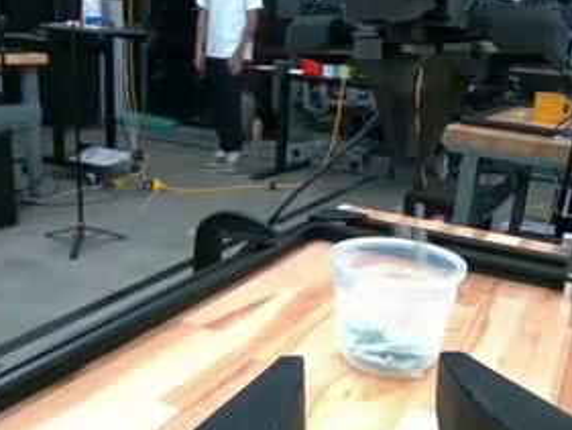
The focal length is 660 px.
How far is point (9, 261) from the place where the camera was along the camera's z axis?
2.922 meters

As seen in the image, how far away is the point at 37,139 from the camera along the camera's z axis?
3575 millimetres

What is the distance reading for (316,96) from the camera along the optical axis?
4331 mm

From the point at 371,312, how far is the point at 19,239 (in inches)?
120.19

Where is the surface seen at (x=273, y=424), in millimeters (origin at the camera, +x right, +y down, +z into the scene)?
(-1, 25, 77)

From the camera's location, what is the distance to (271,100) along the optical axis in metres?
4.718

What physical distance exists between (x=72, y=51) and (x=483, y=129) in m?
2.450

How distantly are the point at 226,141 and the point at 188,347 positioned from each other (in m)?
4.101

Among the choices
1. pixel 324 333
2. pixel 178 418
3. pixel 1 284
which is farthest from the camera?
pixel 1 284

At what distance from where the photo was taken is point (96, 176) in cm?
394.9

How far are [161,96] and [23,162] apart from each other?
163.1 centimetres

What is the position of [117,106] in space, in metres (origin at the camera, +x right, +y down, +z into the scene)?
(-1.096, -0.696, 4.425)

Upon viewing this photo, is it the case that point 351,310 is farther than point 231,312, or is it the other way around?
point 231,312

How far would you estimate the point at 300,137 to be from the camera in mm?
4662

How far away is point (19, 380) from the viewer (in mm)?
445

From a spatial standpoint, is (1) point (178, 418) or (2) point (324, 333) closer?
(1) point (178, 418)

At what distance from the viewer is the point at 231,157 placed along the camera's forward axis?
4.697m

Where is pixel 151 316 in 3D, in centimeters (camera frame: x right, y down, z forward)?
(-11.4, 8.7, 56.1)

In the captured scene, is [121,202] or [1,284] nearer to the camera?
[1,284]

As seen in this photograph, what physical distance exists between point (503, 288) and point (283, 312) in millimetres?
256

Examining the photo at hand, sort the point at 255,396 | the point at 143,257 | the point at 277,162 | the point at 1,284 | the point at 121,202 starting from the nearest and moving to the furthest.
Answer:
1. the point at 255,396
2. the point at 1,284
3. the point at 143,257
4. the point at 121,202
5. the point at 277,162

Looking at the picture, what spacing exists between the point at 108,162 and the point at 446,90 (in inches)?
136.78

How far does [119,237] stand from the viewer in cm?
334.8
